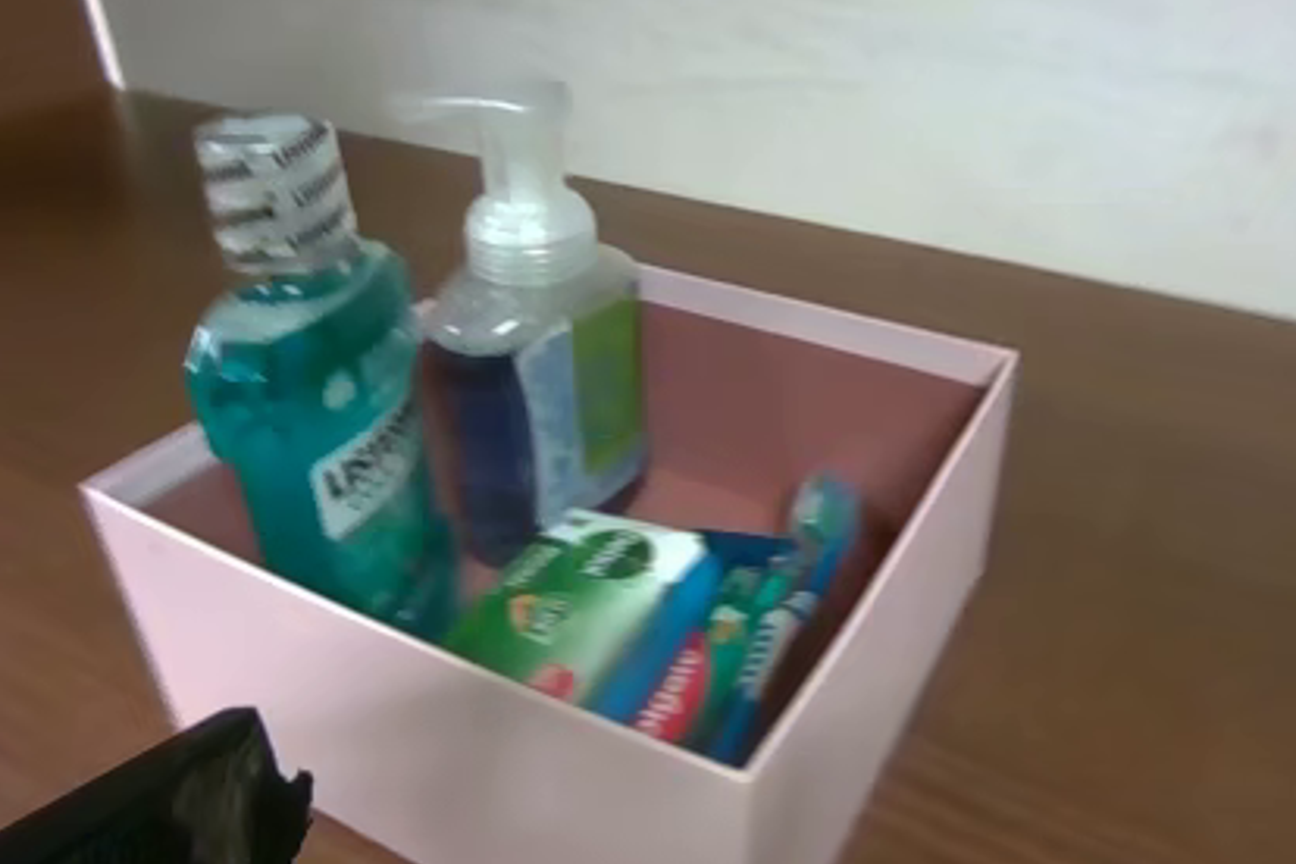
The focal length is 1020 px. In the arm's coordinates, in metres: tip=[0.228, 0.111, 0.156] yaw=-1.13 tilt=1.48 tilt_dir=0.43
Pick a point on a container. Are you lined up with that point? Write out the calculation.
Container: pixel (853, 677)
Going straight down, the gripper lands: below the picture
Gap right in the picture ≈ 0.024 m
Gap up in the picture ≈ 0.105 m
Picture right, in the arm's axes = (cos(yaw), sin(yaw)) = (cos(-1.13), sin(-1.13)) = (0.427, -0.904)
Picture up, in the arm's axes = (-sin(yaw), cos(yaw)) = (0.904, 0.427)
Move = gap right × picture right + gap up × picture up = 0.024 × (0.427, -0.904) + 0.105 × (0.904, 0.427) = (0.105, 0.023) m
Goal = tip + move = (0.228, 0.111) + (0.105, 0.023) = (0.333, 0.134) m
Distance to move = √(0.105² + 0.023²) = 0.107 m
Lined up (within 0.02 m)? 0.107 ≥ 0.02, so no
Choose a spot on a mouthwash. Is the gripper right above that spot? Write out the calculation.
Mouthwash: pixel (339, 442)
Going straight down, the gripper lands: below the picture
Gap right in the picture ≈ -0.109 m
Gap up in the picture ≈ 0.156 m
Picture right, in the arm's axes = (cos(yaw), sin(yaw)) = (cos(-1.13), sin(-1.13)) = (0.427, -0.904)
Picture up, in the arm's axes = (-sin(yaw), cos(yaw)) = (0.904, 0.427)
Move = gap right × picture right + gap up × picture up = -0.109 × (0.427, -0.904) + 0.156 × (0.904, 0.427) = (0.094, 0.165) m
Goal = tip + move = (0.228, 0.111) + (0.094, 0.165) = (0.322, 0.276) m
Distance to move = √(0.094² + 0.165²) = 0.190 m
Lined up (within 0.02 m)? 0.190 ≥ 0.02, so no
